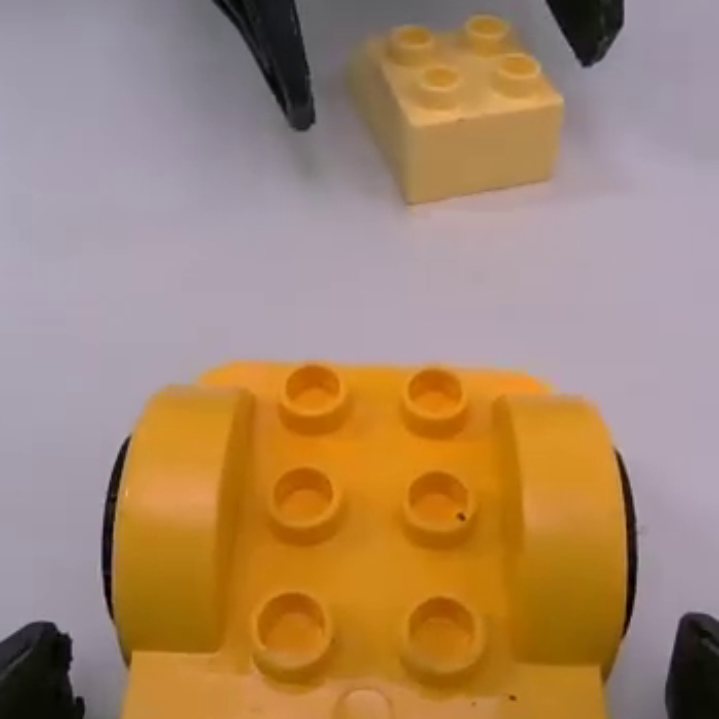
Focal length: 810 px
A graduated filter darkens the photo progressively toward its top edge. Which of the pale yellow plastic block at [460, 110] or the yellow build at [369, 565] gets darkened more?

The pale yellow plastic block

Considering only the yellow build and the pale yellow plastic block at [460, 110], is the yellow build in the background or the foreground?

The foreground

